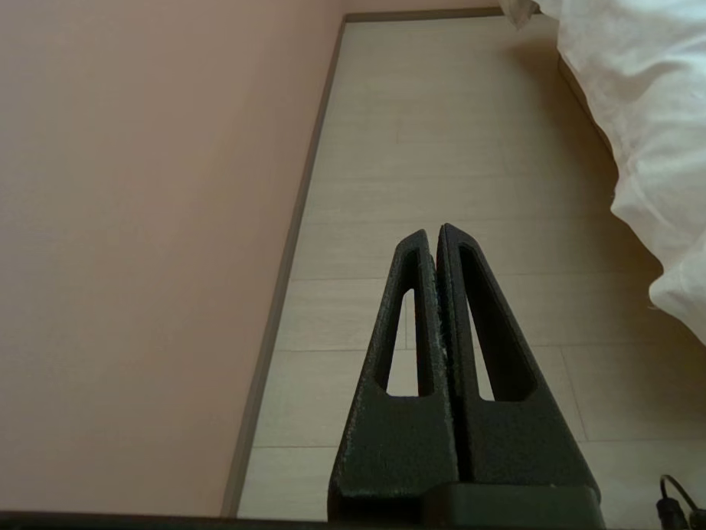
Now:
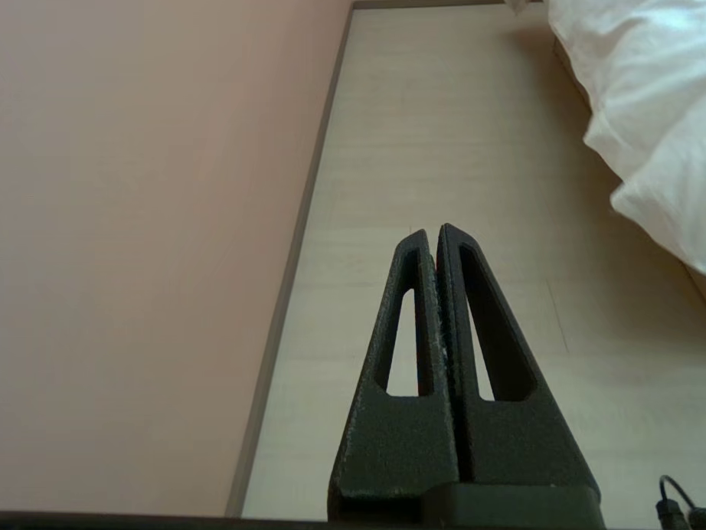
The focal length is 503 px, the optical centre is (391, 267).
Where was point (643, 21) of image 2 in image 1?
[682, 68]
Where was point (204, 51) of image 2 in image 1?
[145, 114]
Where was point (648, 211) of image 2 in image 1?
[698, 313]
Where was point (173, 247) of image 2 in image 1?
[96, 381]
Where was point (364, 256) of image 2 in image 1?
[353, 316]
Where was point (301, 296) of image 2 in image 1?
[282, 365]
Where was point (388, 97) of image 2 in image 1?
[381, 122]
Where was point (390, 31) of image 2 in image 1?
[384, 46]
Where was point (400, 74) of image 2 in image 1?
[394, 96]
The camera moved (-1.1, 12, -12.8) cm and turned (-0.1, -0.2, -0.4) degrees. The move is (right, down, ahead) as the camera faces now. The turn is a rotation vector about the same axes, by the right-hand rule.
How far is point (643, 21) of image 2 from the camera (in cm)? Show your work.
In image 1: (682, 68)
Lens distortion: small
Corrected for the turn = (682, 68) rotated by (0.1, 0.2, 0.4) degrees = (686, 69)
Shift in y = 69 - 21 = 48 px
Pixels from centre = 69 - 267 = -198 px
Depth = (focal length * move down - pixels from centre * move ahead) / shift = (503 * 12 - (-198) * (-12.8)) / 48 = (6036 - 2534.4) / 48 = 3501.6 / 48 = 73.0 cm
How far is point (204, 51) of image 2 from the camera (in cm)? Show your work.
In image 1: (145, 114)
Lens distortion: small
Corrected for the turn = (145, 114) rotated by (0.1, 0.2, 0.4) degrees = (148, 112)
Shift in y = 112 - 51 = 61 px
Pixels from centre = 112 - 267 = -155 px
Depth = (focal length * move down - pixels from centre * move ahead) / shift = (503 * 12 - (-155) * (-12.8)) / 61 = (6036 - 1984) / 61 = 4052 / 61 = 66.4 cm
